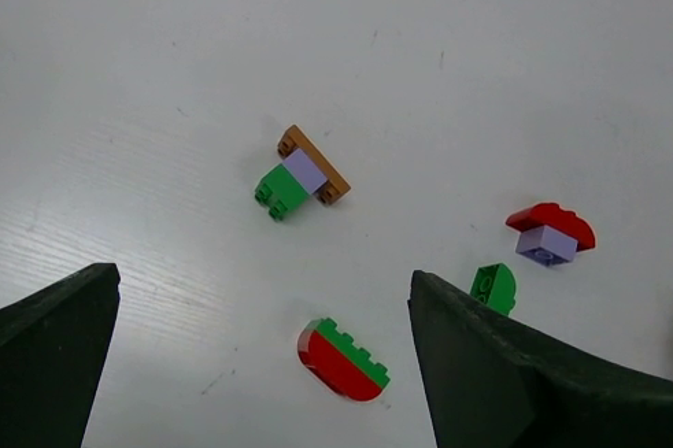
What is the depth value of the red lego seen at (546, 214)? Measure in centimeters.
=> about 42.6 centimeters
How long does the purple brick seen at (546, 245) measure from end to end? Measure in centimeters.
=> about 4.2 centimeters
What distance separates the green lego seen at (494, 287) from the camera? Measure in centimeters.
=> about 40.3 centimeters
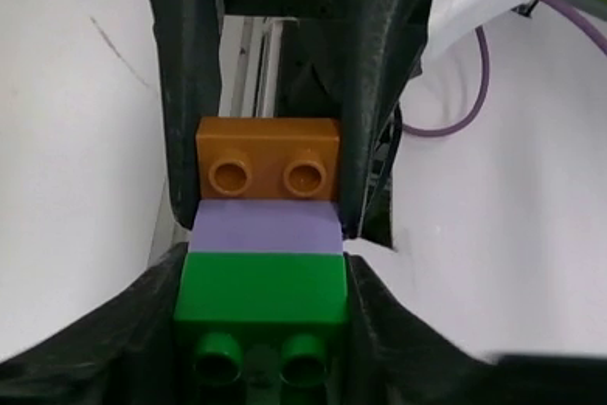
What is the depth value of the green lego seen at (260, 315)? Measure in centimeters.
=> about 11.1 centimeters
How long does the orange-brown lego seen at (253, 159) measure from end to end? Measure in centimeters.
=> about 3.1 centimeters
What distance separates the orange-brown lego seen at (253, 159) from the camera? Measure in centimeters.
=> about 13.7 centimeters
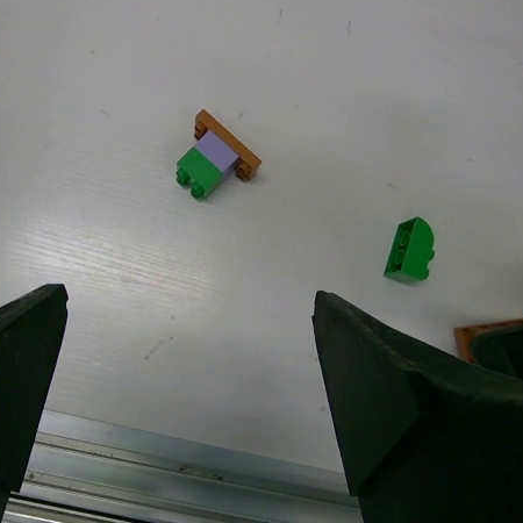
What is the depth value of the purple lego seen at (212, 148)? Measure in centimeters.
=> about 35.4 centimeters
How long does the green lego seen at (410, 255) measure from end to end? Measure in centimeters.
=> about 5.1 centimeters
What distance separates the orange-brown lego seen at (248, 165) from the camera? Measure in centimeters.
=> about 35.6 centimeters
